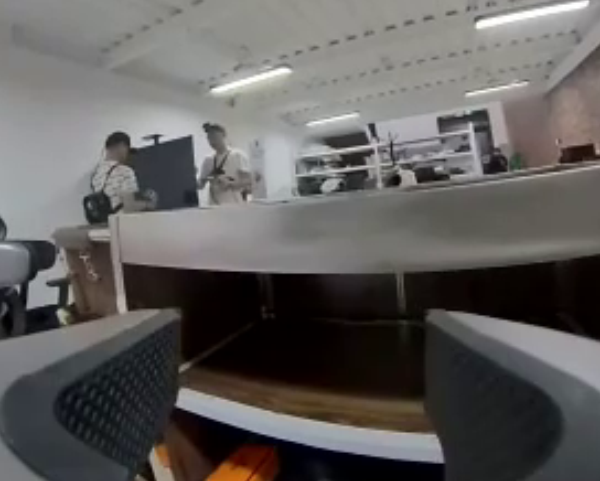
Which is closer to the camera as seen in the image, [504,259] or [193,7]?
[504,259]

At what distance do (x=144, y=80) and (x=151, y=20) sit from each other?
123.1 centimetres

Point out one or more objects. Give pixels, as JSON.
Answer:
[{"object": "orange box", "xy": [237, 477]}]

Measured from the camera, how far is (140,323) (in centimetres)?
8.8

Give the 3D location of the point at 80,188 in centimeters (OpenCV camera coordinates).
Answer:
(-237.9, -44.7, 323.2)

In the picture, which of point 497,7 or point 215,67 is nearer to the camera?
point 497,7

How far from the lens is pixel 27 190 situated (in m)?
2.73

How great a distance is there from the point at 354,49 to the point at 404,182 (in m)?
1.98

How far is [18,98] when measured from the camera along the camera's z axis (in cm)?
249.1

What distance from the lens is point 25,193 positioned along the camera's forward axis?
2718mm

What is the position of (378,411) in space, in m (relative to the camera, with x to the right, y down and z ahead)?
(0.109, 0.249, 0.476)

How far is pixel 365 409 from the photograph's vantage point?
48.7cm

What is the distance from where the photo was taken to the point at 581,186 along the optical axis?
0.24m

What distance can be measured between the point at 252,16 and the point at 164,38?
0.95 meters

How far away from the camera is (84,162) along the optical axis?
127.47 inches

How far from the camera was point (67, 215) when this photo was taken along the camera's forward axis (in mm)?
3131

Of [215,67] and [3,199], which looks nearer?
[3,199]

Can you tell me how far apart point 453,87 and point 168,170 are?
13.269ft
